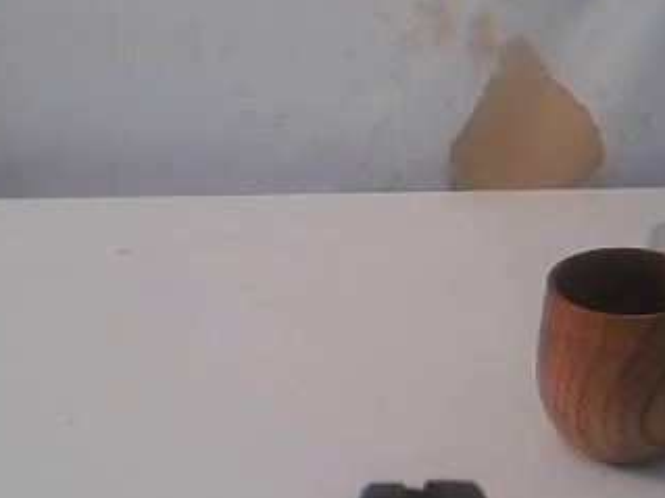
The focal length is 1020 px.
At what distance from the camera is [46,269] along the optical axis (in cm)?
66.9

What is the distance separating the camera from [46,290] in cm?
64.3

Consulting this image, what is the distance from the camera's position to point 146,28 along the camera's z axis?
74.9 cm

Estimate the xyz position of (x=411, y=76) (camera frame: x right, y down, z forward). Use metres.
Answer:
(0.057, -0.125, 0.739)

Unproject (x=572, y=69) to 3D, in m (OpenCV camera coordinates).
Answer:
(0.170, -0.127, 0.720)

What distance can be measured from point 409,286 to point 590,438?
207 millimetres

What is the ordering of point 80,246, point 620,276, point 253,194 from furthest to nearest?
1. point 253,194
2. point 80,246
3. point 620,276

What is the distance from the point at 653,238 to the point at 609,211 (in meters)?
0.063

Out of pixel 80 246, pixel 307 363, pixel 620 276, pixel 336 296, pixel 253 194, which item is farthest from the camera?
pixel 253 194

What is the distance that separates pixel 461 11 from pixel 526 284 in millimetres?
221

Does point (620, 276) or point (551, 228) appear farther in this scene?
point (551, 228)

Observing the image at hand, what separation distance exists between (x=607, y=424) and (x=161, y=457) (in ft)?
0.655

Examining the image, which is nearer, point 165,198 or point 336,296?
point 336,296

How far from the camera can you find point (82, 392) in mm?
529

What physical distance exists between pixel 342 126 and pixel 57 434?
1.144 ft

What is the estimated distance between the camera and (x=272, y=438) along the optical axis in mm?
476

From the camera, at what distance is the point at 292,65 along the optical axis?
29.38 inches

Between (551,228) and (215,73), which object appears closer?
(551,228)

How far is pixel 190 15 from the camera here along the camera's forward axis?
2.430 ft

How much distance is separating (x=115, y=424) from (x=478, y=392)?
0.574 ft

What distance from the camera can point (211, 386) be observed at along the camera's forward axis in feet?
1.715

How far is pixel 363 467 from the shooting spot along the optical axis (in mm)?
450

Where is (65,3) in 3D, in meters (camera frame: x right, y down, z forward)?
(-0.188, -0.174, 0.748)
